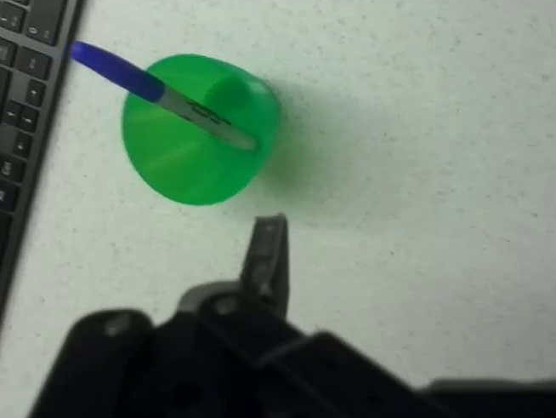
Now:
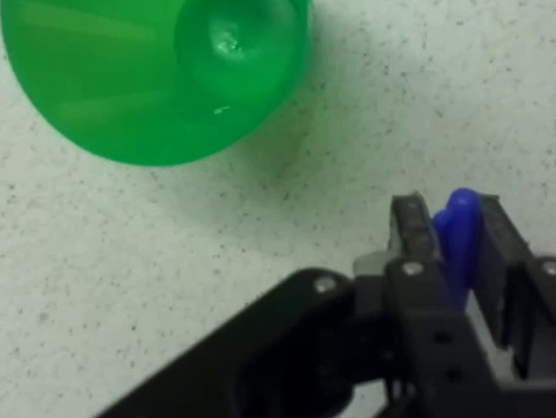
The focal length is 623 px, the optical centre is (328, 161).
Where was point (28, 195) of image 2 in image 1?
[124, 245]
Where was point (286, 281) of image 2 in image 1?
on the gripper
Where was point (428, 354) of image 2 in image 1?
on the gripper
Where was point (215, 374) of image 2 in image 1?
on the gripper
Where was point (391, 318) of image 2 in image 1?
on the gripper
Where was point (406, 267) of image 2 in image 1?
on the gripper
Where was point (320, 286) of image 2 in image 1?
on the gripper
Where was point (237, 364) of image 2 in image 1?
on the gripper
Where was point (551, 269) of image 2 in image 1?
on the gripper
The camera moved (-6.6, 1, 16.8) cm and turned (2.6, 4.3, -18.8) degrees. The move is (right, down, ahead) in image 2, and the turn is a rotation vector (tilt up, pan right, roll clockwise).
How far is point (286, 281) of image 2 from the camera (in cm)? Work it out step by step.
In image 1: it moves with the camera, so can't triangulate
Depth ≈ 12.2 cm
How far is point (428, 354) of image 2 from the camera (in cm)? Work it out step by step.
In image 1: it moves with the camera, so can't triangulate
Depth ≈ 9.4 cm
